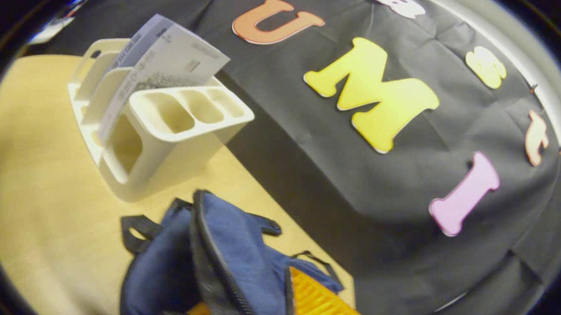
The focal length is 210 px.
the depth at the spot at pixel column 426, row 266?
0.513 metres

Looking at this photo, would you say the spot at pixel column 130, row 191 is nearer to the camera than the spot at pixel column 396, row 270? Yes or no?
yes

Is the spot at pixel column 318, row 54 at less than 1.6 metres from the camera? Yes or no?
yes

